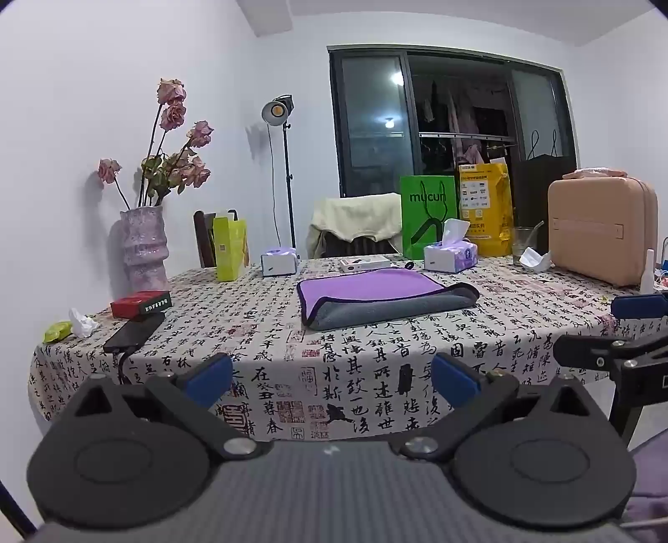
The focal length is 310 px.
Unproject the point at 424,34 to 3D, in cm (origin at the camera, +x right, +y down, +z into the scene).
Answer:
(81.9, -215.0, 203.6)

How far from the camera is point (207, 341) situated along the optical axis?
0.444 metres

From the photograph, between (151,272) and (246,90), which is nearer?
(151,272)

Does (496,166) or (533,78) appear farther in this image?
(533,78)

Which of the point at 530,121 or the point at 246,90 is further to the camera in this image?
the point at 530,121

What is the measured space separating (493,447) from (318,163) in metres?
2.456

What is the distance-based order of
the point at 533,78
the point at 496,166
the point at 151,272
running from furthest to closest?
the point at 533,78 > the point at 496,166 > the point at 151,272

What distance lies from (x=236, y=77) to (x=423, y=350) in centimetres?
207.0

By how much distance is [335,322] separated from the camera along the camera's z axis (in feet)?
1.508

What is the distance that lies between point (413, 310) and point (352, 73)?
2.549 meters

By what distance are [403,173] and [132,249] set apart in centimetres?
225.4

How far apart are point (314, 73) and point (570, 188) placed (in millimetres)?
2305

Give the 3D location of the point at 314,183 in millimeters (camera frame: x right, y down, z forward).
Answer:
(-138, -735, 2336)

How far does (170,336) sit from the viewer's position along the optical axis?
461 millimetres

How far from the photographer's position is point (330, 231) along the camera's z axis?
1.798 meters

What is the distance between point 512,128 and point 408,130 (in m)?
1.479

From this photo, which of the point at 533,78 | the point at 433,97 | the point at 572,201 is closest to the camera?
the point at 572,201

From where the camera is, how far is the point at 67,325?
454mm

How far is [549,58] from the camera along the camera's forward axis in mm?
1954

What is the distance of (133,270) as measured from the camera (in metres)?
0.717

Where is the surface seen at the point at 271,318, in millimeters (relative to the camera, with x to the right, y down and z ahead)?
(-103, 70, 524)

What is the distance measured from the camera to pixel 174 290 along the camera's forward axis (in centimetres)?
80.3

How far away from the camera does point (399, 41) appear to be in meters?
2.076
